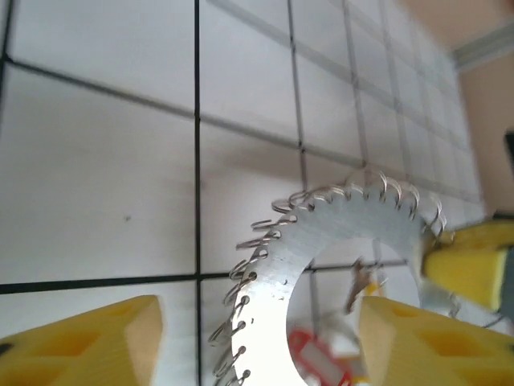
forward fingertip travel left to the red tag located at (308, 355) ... 3 inches.
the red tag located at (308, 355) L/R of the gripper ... Right.
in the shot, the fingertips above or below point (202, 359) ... Above.
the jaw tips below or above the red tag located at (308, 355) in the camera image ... Above.
